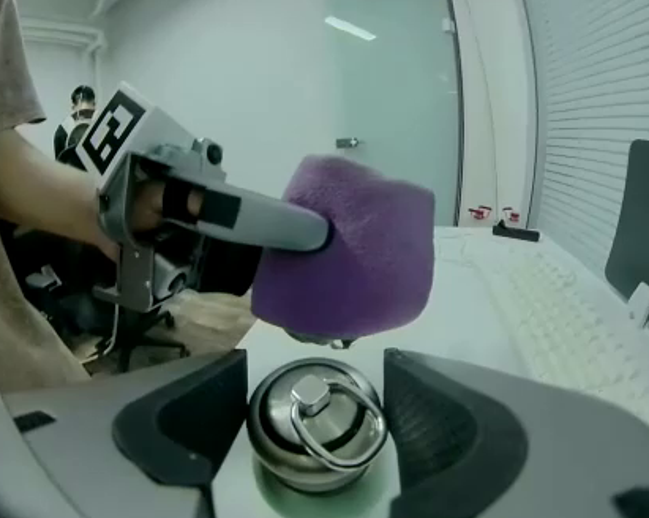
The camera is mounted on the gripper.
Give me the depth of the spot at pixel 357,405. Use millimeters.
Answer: 82 mm
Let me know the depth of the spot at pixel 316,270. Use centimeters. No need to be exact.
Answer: 15 cm
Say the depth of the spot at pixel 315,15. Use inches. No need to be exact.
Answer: 50 in
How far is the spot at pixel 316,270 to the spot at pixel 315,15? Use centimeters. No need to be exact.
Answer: 214 cm
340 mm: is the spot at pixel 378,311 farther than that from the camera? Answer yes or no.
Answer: no
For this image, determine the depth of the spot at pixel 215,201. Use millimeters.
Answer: 121 mm
